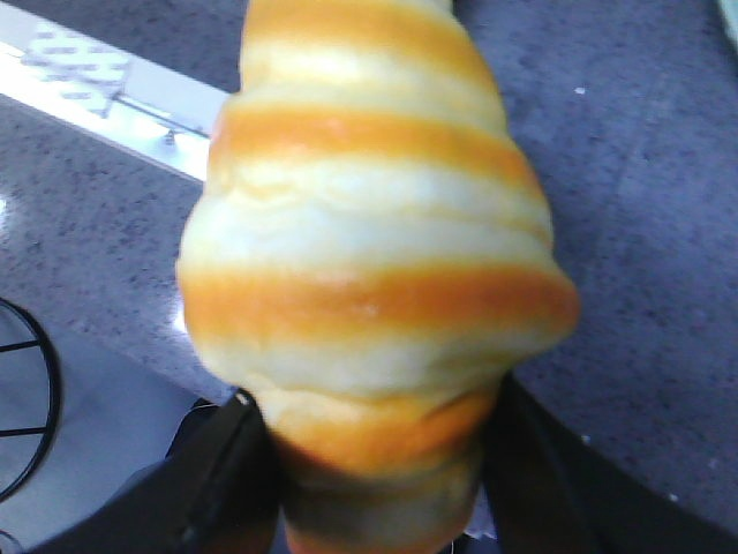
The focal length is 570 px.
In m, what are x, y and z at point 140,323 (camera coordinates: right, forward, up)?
(-0.106, 0.269, -0.028)

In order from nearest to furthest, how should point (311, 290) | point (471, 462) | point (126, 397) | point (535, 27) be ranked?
point (311, 290) → point (471, 462) → point (535, 27) → point (126, 397)

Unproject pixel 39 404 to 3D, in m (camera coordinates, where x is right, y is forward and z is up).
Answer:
(-0.685, 1.206, -0.296)

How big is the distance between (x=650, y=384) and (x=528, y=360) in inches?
1.91

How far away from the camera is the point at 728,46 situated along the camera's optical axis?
0.245 m

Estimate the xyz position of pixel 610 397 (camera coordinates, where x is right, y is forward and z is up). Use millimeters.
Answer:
(101, 235, -55)

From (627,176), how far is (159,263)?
0.706 feet

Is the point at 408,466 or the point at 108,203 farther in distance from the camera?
the point at 108,203

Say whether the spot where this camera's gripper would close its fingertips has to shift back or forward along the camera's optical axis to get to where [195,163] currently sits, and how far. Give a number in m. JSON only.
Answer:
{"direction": "forward", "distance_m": 0.122}

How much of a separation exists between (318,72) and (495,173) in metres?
0.031

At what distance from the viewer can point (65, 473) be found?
3.870 ft

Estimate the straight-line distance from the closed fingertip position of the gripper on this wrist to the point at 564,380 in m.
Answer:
0.147

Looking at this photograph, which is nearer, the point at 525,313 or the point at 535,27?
the point at 525,313

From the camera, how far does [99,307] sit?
273mm

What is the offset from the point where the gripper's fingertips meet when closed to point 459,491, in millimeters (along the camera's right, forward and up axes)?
(13, -20, -7)

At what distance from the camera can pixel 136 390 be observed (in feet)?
3.874

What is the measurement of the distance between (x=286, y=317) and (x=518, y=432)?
42mm

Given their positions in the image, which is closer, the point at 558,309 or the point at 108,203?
the point at 558,309

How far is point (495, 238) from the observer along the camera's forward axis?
85 millimetres

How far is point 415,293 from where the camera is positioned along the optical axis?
7.7 cm

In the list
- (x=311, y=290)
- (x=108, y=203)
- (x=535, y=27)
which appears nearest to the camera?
(x=311, y=290)

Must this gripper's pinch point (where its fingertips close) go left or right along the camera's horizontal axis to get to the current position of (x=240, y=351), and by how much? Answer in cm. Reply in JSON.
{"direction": "left", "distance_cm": 2.1}

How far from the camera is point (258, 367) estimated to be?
8.3cm

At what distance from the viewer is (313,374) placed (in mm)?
80

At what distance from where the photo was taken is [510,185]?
90 mm

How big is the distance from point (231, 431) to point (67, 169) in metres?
0.244

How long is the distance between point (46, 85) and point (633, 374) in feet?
0.917
